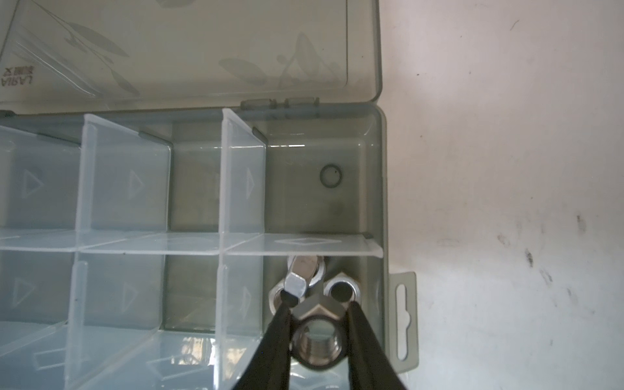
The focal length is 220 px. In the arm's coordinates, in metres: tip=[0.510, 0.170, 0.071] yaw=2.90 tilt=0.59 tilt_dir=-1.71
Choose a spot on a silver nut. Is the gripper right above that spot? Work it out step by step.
Silver nut: at (341, 280)
Going straight down, the gripper lands at: (315, 318)
Error right in the image ≈ 0.013 m
Error up in the image ≈ 0.005 m
Image right, in the arm's axes = (cos(yaw), sin(yaw)) = (cos(2.90), sin(2.90)) = (-0.971, 0.239)
Image up, in the arm's axes = (-sin(yaw), cos(yaw)) = (-0.239, -0.971)
Move = error right * image right + error up * image up = 0.013 * (-0.971, 0.239) + 0.005 * (-0.239, -0.971) = (-0.014, -0.002) m
New position = tip + move = (0.510, 0.170) + (-0.014, -0.002) = (0.496, 0.168) m
Length of the move = sqrt((-0.014)^2 + (-0.002)^2) = 0.014 m
Lined up (within 0.02 m)? 0.014 < 0.02, so yes
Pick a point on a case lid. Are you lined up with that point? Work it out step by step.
Case lid: at (96, 54)
Going straight down, the gripper lands at: (315, 318)
Error right in the image ≈ -0.189 m
Error up in the image ≈ 0.168 m
Image right, in the arm's axes = (cos(yaw), sin(yaw)) = (cos(2.90), sin(2.90)) = (-0.971, 0.239)
Image up, in the arm's axes = (-sin(yaw), cos(yaw)) = (-0.239, -0.971)
Move = error right * image right + error up * image up = -0.189 * (-0.971, 0.239) + 0.168 * (-0.239, -0.971) = (0.143, -0.208) m
New position = tip + move = (0.510, 0.170) + (0.143, -0.208) = (0.653, -0.038) m
Length of the move = sqrt(0.143^2 + (-0.208)^2) = 0.252 m
Lined up (within 0.02 m)? 0.252 >= 0.02, so no
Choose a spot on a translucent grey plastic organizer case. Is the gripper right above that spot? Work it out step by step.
Translucent grey plastic organizer case: at (163, 194)
Going straight down, the gripper lands at: (315, 318)
Error right in the image ≈ -0.110 m
Error up in the image ≈ 0.056 m
Image right, in the arm's axes = (cos(yaw), sin(yaw)) = (cos(2.90), sin(2.90)) = (-0.971, 0.239)
Image up, in the arm's axes = (-sin(yaw), cos(yaw)) = (-0.239, -0.971)
Move = error right * image right + error up * image up = -0.110 * (-0.971, 0.239) + 0.056 * (-0.239, -0.971) = (0.093, -0.081) m
New position = tip + move = (0.510, 0.170) + (0.093, -0.081) = (0.603, 0.089) m
Length of the move = sqrt(0.093^2 + (-0.081)^2) = 0.123 m
Lined up (within 0.02 m)? 0.123 >= 0.02, so no
